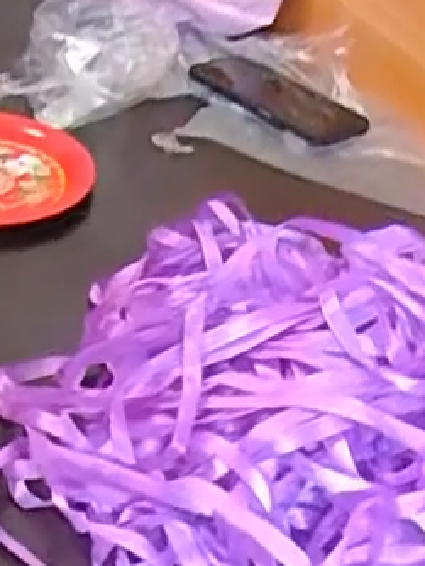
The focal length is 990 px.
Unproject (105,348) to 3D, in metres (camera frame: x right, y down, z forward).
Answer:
(-0.057, 0.035, 0.523)

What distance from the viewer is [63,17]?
2.948ft

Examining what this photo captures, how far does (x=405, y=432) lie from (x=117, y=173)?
43.0 cm

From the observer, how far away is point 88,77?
32.99 inches

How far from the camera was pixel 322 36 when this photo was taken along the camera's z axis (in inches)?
38.76

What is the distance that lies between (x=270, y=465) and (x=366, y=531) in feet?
0.17

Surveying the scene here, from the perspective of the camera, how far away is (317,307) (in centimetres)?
49.3

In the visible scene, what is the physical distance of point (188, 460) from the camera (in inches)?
18.48

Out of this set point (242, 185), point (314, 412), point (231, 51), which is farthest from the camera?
point (231, 51)

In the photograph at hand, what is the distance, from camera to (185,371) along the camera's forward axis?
18.92 inches

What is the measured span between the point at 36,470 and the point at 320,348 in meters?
0.15

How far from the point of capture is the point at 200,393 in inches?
18.84

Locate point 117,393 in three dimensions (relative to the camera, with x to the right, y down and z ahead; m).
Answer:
(-0.048, 0.056, 0.494)

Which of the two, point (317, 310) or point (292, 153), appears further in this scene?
point (292, 153)

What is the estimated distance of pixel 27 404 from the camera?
50.8 centimetres

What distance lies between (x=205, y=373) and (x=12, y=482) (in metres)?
0.11

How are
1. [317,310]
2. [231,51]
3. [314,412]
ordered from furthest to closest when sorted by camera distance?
[231,51], [317,310], [314,412]

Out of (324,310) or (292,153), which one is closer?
(324,310)

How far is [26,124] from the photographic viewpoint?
80.9 centimetres

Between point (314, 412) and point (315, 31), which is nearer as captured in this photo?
point (314, 412)

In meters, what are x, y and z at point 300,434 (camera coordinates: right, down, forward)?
(0.040, 0.069, 0.450)

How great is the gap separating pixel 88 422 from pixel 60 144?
36.2cm

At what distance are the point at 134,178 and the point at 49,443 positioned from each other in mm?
374
